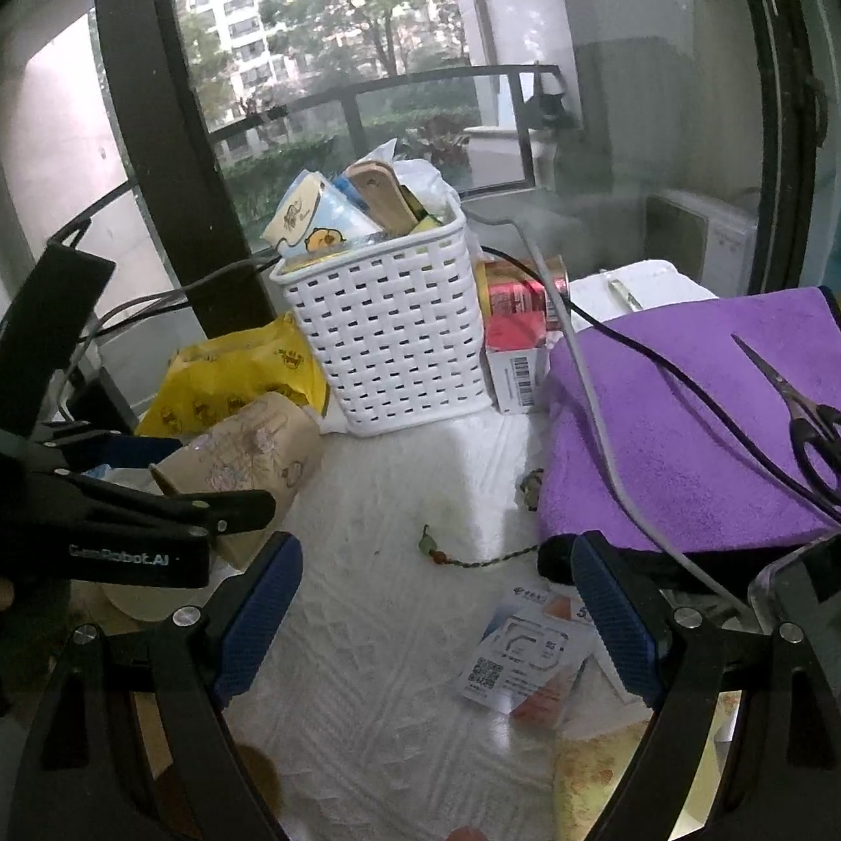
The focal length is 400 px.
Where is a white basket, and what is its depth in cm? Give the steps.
Pixel: (389, 318)
Endpoints: (318, 361), (477, 302)
Size in pixels = sqrt((477 - 318)^2 + (361 - 302)^2) = 170 px
Actual size ≈ 9.0 cm
Depth = focal length * actual size / size in pixels = 400 * 9.0 / 170 = 21.2 cm
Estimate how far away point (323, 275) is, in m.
0.176
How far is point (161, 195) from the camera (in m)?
0.230
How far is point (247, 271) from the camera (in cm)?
30.5
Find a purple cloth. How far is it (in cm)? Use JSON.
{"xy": [689, 476], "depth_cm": 14.7}
